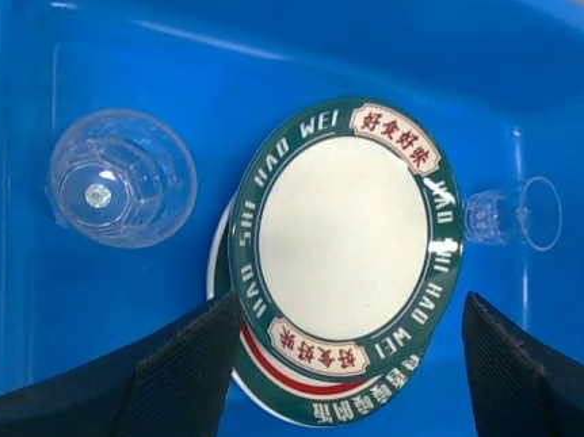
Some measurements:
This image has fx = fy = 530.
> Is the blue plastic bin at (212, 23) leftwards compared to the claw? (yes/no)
Yes.
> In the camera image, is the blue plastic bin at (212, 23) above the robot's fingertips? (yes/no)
Yes.
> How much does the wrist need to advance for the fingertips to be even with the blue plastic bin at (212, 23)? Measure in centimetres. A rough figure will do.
23 centimetres.
